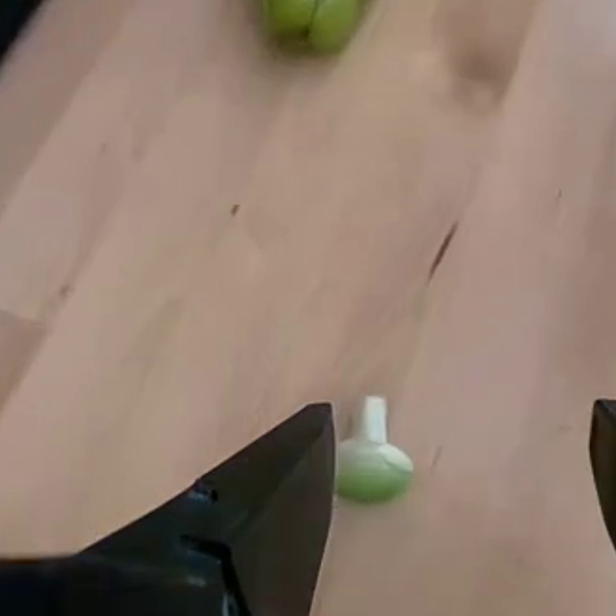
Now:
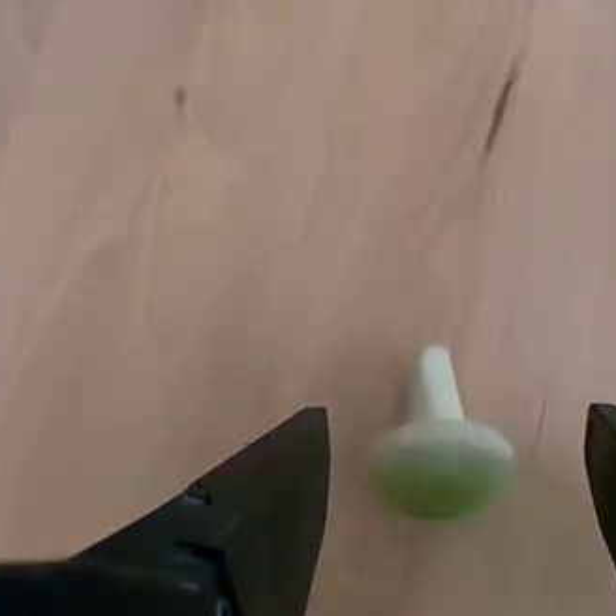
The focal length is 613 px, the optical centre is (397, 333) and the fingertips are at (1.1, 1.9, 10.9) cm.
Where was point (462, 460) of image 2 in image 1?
[382, 467]
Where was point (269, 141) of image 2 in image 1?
[289, 249]
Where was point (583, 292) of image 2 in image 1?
[478, 374]
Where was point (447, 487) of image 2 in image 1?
[371, 483]
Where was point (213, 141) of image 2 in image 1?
[252, 244]
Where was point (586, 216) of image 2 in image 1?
[487, 327]
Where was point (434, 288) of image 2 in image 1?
[382, 361]
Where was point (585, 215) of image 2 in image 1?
[486, 326]
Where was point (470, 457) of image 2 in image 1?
[387, 466]
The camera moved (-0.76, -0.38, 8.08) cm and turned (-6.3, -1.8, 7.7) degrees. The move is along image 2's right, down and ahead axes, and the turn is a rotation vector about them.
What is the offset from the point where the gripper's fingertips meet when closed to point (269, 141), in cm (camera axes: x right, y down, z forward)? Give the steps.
Same point in image 1: (289, 249)
Lens distortion: small
Without the rotation = (289, 249) rotated by (6.3, 1.8, -7.7) degrees = (292, 194)
Parallax in y = 194 − 141 = 53 px
Pixels from centre = 194 − 333 = -139 px
Depth = (focal length × move down − pixels from centre × move ahead) / parallax = (613 × (-0.38) − (-139) × 8.08) / 53 = (-232.94 − (-1123.12)) / 53 = 890.18 / 53 = 16.8 cm
Right of the camera = (x − centre x) × depth / focal length = (269 − 397) × 16.8 / 613 = -3.5 cm
Down from the camera = (y − centre y) × depth / focal length = (141 − 333) × 16.8 / 613 = -5.3 cm
Offset = (right, down, depth) − fingertips = (-3.5, -5.3, 16.8) − (1.1, 1.9, 10.9) = (-4.6, -7.2, 5.9) cm
Between the fingers? no
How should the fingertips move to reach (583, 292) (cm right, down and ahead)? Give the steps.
Same point in image 1: (478, 374)
Lens distortion: small
Without the rotation = (478, 374) rotated by (6.3, 1.8, -7.7) degrees = (498, 294)
Parallax in x = 498 − 583 = -85 px
Pixels from centre = 498 − 397 = 101 px
Depth = (focal length × move right − pixels from centre × move ahead) / parallax = (613 × (-0.76) − 101 × 8.08) / (-85) = (-465.88 − 816.08) / (-85) = -1281.96 / (-85) = 15.1 cm
Right of the camera = (x − centre x) × depth / focal length = (583 − 397) × 15.1 / 613 = 4.6 cm
Down from the camera = (y − centre y) × depth / focal length = (292 − 333) × 15.1 / 613 = -1.0 cm
Offset = (right, down, depth) − fingertips = (4.6, -1.0, 15.1) − (1.1, 1.9, 10.9) = (3.5, -2.9, 4.2) cm
Between the fingers? no
